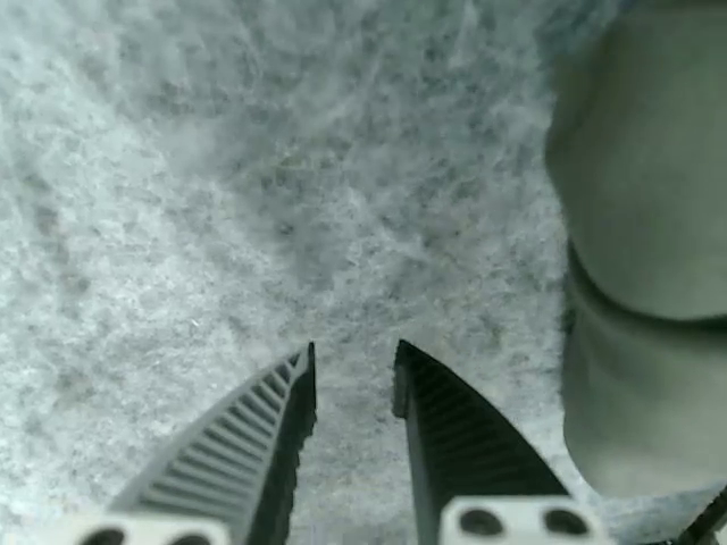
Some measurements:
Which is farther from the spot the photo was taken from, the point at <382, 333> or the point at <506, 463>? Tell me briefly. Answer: I'd go with the point at <382, 333>.
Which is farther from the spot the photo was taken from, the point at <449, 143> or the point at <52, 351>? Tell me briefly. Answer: I'd go with the point at <52, 351>.
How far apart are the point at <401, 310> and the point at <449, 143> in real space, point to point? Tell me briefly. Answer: Straight line: 5 centimeters.
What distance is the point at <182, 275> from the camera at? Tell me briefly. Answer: I'd say 13 centimeters.
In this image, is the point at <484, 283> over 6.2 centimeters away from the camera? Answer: yes
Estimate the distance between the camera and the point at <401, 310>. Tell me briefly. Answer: It's about 14 centimeters away.
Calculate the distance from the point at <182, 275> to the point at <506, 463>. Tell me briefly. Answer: About 9 centimeters, straight-line.
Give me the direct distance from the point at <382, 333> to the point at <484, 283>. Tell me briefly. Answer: About 3 centimeters, straight-line.
